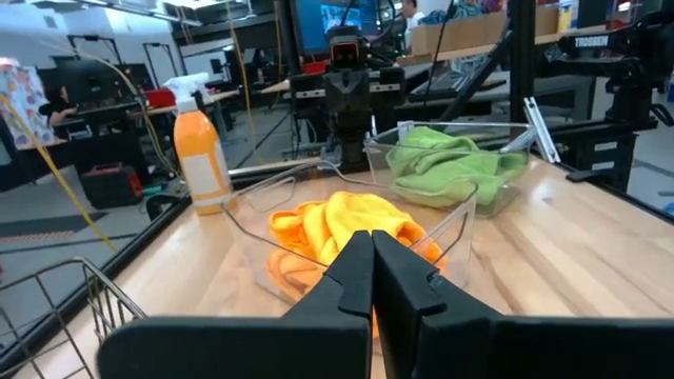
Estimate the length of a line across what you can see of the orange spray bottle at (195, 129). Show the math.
Real size ≈ 25.8 cm
Edge pixels: (184, 75), (213, 212)
Size in pixels = √((213 - 184)² + (212 - 75)²) = 140 px
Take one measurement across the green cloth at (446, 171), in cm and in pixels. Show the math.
Real size ≈ 18.6 cm
Edge pixels: (387, 155), (502, 186)
Size in pixels = √((502 - 387)² + (186 - 155)²) = 119 px
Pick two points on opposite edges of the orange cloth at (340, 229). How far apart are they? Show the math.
Real size ≈ 15.9 cm
Edge pixels: (266, 266), (392, 204)
Size in pixels = √((392 - 266)² + (266 - 204)²) = 140 px
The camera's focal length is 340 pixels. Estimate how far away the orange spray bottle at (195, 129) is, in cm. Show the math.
Depth = focal length × real size / size in pixels = 340 × 25.8 / 140 = 62.7 cm
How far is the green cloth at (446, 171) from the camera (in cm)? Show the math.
Depth = focal length × real size / size in pixels = 340 × 18.6 / 119 = 53.1 cm
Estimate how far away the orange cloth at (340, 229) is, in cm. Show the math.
Depth = focal length × real size / size in pixels = 340 × 15.9 / 140 = 38.6 cm
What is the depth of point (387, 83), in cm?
56.0
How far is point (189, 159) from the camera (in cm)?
62.3
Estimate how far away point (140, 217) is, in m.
3.416
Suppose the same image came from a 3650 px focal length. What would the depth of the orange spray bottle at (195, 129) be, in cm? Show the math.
Depth = focal length × real size / size in pixels = 3650 × 25.8 / 140 = 672.6 cm
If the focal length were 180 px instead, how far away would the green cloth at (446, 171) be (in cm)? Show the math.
Depth = focal length × real size / size in pixels = 180 × 18.6 / 119 = 28.1 cm
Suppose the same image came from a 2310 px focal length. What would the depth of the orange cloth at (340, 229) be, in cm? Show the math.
Depth = focal length × real size / size in pixels = 2310 × 15.9 / 140 = 262.4 cm
